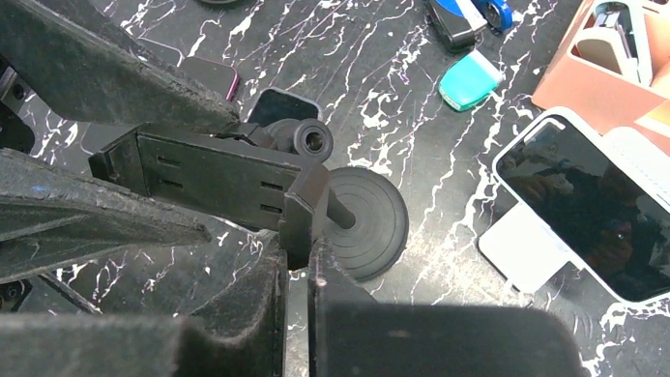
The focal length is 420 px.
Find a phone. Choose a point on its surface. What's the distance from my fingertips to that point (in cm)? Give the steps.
Where the fingertips would meet: pixel (301, 245), depth ≈ 14.9 cm
Phone: pixel (637, 242), depth ≈ 28.9 cm
Forward = object depth − fingertip depth = 28.9 − 14.9 = 14.0 cm
Right of the fingertips ≈ 22.7 cm
Down from the fingertips ≈ 1.5 cm
Total distance = √(forward² + right² + down²) = √(14.0² + 22.7² + 1.5²) = 26.7 cm
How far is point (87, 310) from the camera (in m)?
0.43
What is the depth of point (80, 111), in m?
0.16
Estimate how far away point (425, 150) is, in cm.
42.2
